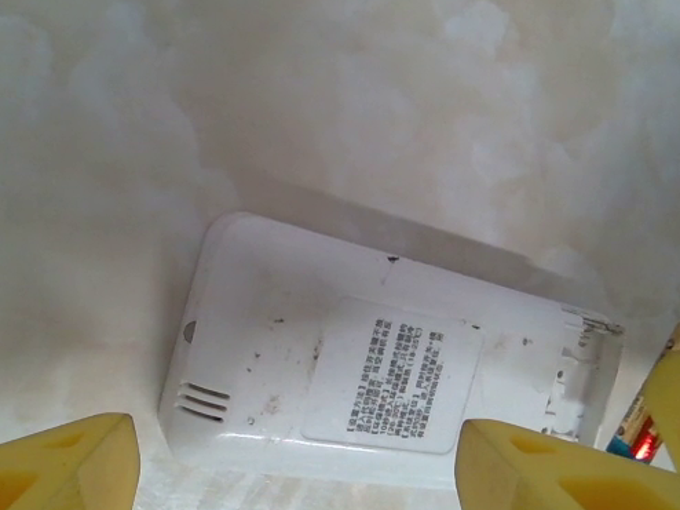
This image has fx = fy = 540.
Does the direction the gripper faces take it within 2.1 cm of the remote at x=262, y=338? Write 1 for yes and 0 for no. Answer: 1
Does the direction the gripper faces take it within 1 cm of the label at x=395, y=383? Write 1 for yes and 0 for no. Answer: 0
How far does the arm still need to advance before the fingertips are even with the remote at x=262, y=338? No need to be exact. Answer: around 2 cm
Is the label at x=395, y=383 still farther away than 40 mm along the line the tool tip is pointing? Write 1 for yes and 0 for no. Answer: 0
